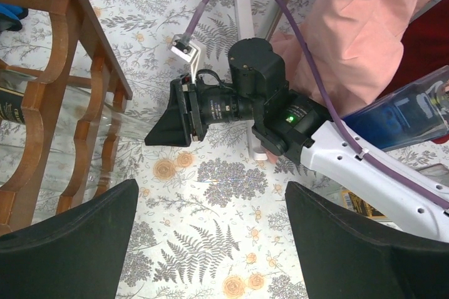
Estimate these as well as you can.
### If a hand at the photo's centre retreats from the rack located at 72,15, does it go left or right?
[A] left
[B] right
B

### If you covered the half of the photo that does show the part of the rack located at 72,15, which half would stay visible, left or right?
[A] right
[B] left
A

